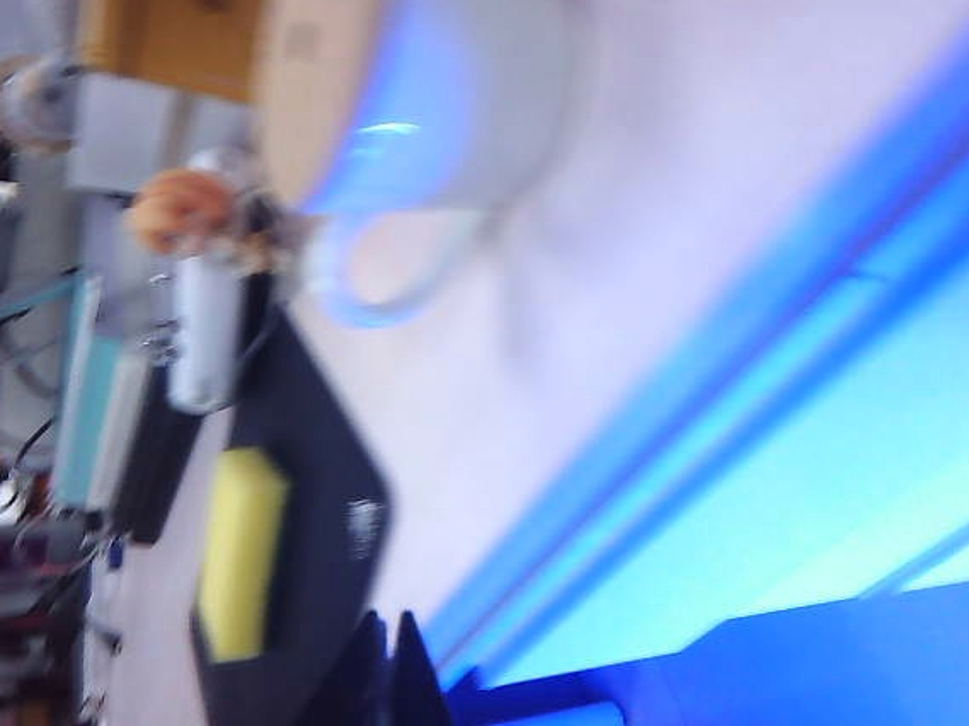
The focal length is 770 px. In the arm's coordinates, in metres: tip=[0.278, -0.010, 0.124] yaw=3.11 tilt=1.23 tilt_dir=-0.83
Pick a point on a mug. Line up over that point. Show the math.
Mug: pixel (412, 79)
Going straight down, the gripper lands at: (933, 579)
Gap right in the picture ≈ -0.083 m
Gap up in the picture ≈ 0.118 m
Picture right, in the arm's axes = (cos(yaw), sin(yaw)) = (cos(3.11), sin(3.11)) = (-1.000, 0.032)
Picture up, in the arm's axes = (-sin(yaw), cos(yaw)) = (-0.032, -1.000)
Move = gap right × picture right + gap up × picture up = -0.083 × (-1.000, 0.032) + 0.118 × (-0.032, -1.000) = (0.079, -0.121) m
Goal = tip + move = (0.278, -0.010) + (0.079, -0.121) = (0.357, -0.131) m
Distance to move = √(0.079² + (-0.121)²) = 0.145 m
Lined up before moving (within 0.02 m)? 0.145 ≥ 0.02, so no
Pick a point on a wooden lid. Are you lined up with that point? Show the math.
Wooden lid: pixel (326, 5)
Going straight down, the gripper lands at: (933, 579)
Gap right in the picture ≈ -0.103 m
Gap up in the picture ≈ 0.146 m
Picture right, in the arm's axes = (cos(yaw), sin(yaw)) = (cos(3.11), sin(3.11)) = (-1.000, 0.032)
Picture up, in the arm's axes = (-sin(yaw), cos(yaw)) = (-0.032, -1.000)
Move = gap right × picture right + gap up × picture up = -0.103 × (-1.000, 0.032) + 0.146 × (-0.032, -1.000) = (0.098, -0.149) m
Goal = tip + move = (0.278, -0.010) + (0.098, -0.149) = (0.376, -0.159) m
Distance to move = √(0.098² + (-0.149)²) = 0.178 m
Lined up (within 0.02 m)? 0.178 ≥ 0.02, so no
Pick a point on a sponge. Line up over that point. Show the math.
Sponge: pixel (251, 488)
Going straight down, the gripper lands at: (933, 579)
Gap right in the picture ≈ -0.349 m
Gap up in the picture ≈ 0.003 m
Picture right, in the arm's axes = (cos(yaw), sin(yaw)) = (cos(3.11), sin(3.11)) = (-1.000, 0.032)
Picture up, in the arm's axes = (-sin(yaw), cos(yaw)) = (-0.032, -1.000)
Move = gap right × picture right + gap up × picture up = -0.349 × (-1.000, 0.032) + 0.003 × (-0.032, -1.000) = (0.349, -0.014) m
Goal = tip + move = (0.278, -0.010) + (0.349, -0.014) = (0.627, -0.024) m
Distance to move = √(0.349² + (-0.014)²) = 0.349 m
Lined up before moving (within 0.02 m)? 0.349 ≥ 0.02, so no
